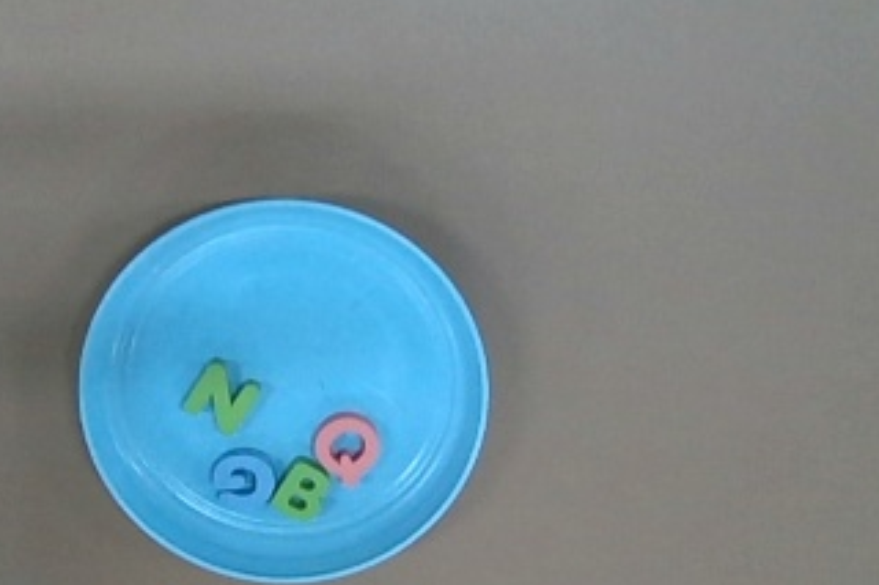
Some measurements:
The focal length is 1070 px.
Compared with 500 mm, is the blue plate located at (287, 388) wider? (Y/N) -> N
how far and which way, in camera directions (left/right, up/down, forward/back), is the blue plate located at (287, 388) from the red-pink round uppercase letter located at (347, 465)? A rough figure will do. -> 30 mm to the left, then 40 mm up, then 5 mm back
